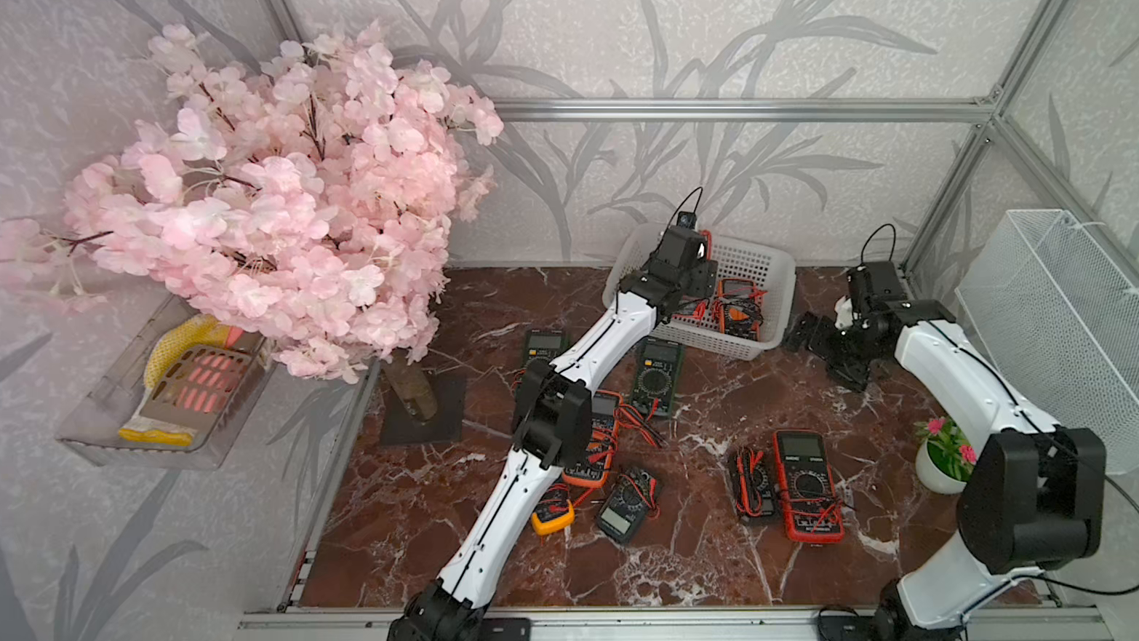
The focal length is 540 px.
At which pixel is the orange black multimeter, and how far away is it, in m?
(737, 310), 1.078 m
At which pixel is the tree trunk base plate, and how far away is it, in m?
(445, 425), 0.965 m
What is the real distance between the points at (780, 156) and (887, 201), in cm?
27.7
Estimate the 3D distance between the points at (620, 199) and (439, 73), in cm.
57.3
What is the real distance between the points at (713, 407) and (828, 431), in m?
0.211
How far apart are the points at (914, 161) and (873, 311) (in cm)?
55.8
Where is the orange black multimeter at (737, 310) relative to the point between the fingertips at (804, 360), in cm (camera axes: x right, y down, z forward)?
-7.9, -8.6, 17.2
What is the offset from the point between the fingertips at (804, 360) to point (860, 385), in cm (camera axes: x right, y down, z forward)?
6.2, 3.2, -7.5
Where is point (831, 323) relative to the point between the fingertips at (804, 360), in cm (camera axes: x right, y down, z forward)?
1.4, -6.5, -8.5
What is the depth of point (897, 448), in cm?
95.1
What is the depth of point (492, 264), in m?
1.246
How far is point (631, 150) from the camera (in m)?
1.051
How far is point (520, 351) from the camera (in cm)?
107.2
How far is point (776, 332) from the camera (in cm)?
98.9
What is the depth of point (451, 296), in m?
1.188
